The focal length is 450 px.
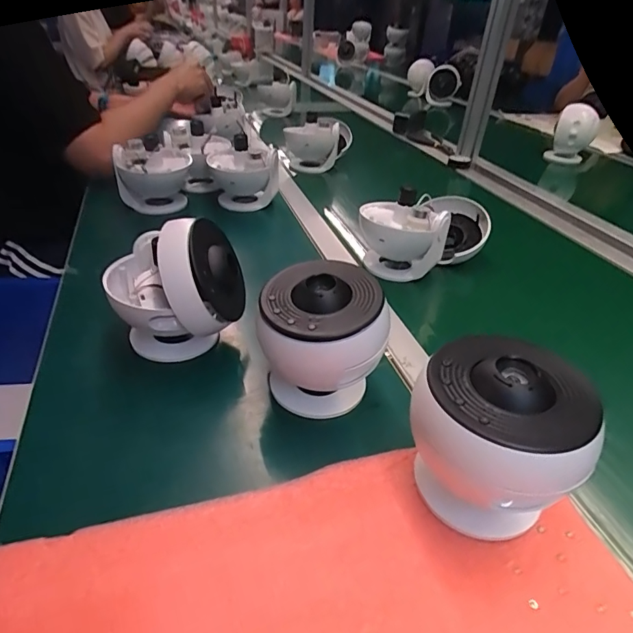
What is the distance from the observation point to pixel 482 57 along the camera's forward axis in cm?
93.5

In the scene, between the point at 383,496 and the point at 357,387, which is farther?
the point at 357,387

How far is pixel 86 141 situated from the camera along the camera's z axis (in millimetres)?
735

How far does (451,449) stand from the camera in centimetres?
27.7

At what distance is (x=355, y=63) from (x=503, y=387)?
2.466m

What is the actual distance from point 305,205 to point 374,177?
0.706ft

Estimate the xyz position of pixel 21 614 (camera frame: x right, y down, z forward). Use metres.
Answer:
(-0.173, 0.174, 0.264)

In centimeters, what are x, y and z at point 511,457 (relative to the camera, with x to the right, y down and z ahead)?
(10.8, 7.9, 25.0)

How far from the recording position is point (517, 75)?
1.832m

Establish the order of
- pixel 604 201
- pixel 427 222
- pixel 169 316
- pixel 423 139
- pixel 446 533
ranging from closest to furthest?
pixel 446 533
pixel 169 316
pixel 427 222
pixel 423 139
pixel 604 201

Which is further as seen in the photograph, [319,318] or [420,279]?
[420,279]

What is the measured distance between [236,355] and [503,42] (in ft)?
2.827

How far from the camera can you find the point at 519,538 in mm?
315

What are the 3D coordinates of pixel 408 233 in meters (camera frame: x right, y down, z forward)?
(0.117, -0.105, 0.573)

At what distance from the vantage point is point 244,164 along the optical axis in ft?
2.416

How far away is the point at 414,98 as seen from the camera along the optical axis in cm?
174.8

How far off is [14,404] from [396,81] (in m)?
2.238

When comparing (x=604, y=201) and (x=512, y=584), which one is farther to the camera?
(x=604, y=201)

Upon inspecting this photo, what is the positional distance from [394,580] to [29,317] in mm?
871

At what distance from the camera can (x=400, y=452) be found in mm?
367

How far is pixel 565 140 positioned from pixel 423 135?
1.117 feet

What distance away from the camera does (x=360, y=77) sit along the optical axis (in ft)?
7.887

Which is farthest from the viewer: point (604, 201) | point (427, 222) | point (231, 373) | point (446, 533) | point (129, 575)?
point (604, 201)
